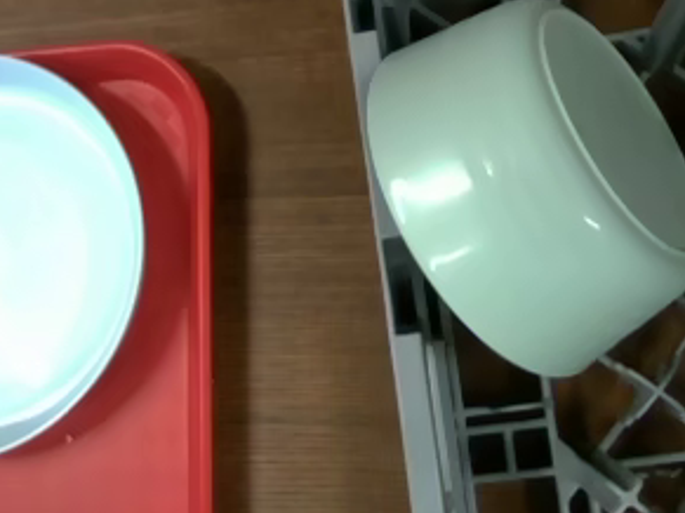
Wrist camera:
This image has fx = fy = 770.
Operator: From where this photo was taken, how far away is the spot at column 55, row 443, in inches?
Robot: 13.5 inches
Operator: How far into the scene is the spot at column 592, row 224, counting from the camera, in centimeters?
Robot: 19.2 centimeters
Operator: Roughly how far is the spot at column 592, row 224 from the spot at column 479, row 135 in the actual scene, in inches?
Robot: 1.4 inches
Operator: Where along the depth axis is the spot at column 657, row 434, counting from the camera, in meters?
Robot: 0.289 meters
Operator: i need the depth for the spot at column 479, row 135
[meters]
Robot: 0.197 meters
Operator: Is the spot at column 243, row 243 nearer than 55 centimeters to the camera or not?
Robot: yes
